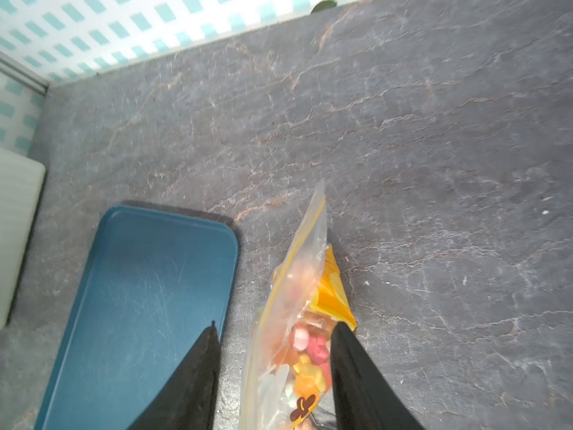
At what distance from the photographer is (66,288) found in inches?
15.70

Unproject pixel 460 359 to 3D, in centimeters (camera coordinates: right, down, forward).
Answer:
(15.5, 12.0, 22.9)

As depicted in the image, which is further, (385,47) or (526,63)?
(385,47)

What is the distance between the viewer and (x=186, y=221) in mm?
345

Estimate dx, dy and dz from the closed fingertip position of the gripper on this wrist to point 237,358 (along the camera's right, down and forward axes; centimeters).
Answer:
(-5.4, 11.0, 19.0)

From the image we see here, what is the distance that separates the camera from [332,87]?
0.328 meters

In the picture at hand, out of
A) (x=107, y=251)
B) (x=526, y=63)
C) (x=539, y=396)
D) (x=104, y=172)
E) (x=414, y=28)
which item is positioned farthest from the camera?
(x=104, y=172)

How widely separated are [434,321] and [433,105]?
0.217 metres

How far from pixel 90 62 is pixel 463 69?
747 mm

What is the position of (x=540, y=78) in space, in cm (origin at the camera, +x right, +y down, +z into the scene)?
(25.8, -13.0, 25.7)

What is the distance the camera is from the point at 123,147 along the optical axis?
1.430 feet

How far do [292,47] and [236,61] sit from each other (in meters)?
0.098

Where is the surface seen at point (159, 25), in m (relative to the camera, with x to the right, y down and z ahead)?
(-0.250, -0.346, 0.447)

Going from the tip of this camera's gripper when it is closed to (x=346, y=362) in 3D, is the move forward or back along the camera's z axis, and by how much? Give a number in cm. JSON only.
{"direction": "back", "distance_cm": 1.8}

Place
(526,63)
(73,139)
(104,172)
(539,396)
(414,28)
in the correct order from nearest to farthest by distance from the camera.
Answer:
(539,396) → (526,63) → (414,28) → (104,172) → (73,139)

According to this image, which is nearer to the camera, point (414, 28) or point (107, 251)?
point (414, 28)

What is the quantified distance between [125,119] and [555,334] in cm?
64.9

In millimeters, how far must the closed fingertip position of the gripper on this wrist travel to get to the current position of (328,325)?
132

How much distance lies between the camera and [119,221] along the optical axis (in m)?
0.386

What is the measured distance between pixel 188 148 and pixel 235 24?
0.247 m

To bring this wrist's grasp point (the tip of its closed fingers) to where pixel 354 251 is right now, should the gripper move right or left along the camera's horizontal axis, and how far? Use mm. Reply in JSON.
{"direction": "right", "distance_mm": 80}

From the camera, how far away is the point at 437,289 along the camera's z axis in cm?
24.5

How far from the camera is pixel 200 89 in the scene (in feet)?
1.330

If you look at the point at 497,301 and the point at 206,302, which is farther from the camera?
the point at 206,302

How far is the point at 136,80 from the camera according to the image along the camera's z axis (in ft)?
1.533

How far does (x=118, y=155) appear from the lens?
1.425 ft

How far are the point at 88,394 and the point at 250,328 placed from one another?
0.265 meters
